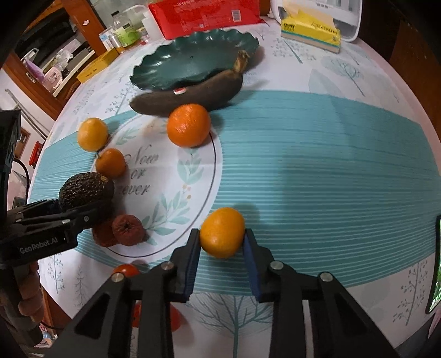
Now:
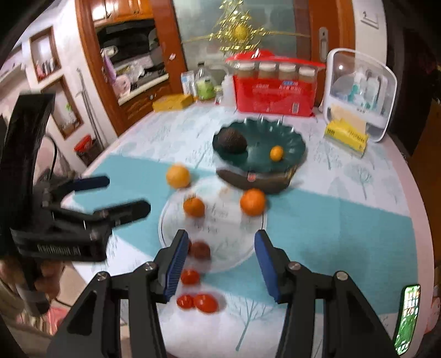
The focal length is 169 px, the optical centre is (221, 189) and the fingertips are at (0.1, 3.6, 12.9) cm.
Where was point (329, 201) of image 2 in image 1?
[315, 102]
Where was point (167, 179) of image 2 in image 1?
[79, 142]
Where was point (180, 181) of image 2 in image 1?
[94, 138]
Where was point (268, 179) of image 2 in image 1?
[205, 82]
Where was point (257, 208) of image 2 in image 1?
[195, 131]
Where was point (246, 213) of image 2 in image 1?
[184, 146]
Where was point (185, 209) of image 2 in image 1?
[100, 172]
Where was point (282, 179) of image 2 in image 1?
[227, 74]
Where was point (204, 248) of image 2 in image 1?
[131, 225]
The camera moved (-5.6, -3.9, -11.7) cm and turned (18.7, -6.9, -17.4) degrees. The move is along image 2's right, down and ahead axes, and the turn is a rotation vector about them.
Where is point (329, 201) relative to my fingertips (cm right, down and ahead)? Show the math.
Match in image 1: (315, 102)
Lens distortion: significant, but it mostly cancels in the depth
Corrected for the turn = (315, 102) rotated by (-18.7, 6.9, 17.4) degrees = (348, 192)
Parallax in x = 348 - 329 = 19 px
Pixels from centre = 348 - 221 = 127 px
Depth = (focal length * move right - pixels from centre * move ahead) / parallax = (169 * (-5.6) - 127 * (-11.7)) / 19 = (-946.4 - (-1485.9)) / 19 = 539.5 / 19 = 28.4 cm
Right of the camera ≈ 21.3 cm
Down from the camera ≈ 2.5 cm
Offset = (right, down, depth) - fingertips = (21.3, 2.5, 28.4) - (0.1, 3.6, 12.9) = (21.2, -1.1, 15.5) cm
Between the fingers? no
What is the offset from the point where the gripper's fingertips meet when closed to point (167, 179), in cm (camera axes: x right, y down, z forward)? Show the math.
Match in image 1: (79, 142)
Lens distortion: too large to triangulate
Estimated depth ≈ 34.2 cm
Right of the camera ≈ -11.3 cm
Down from the camera ≈ -2.1 cm
Offset = (right, down, depth) - fingertips = (-11.3, -2.1, 34.2) - (0.1, 3.6, 12.9) = (-11.4, -5.7, 21.3) cm
Between the fingers? no
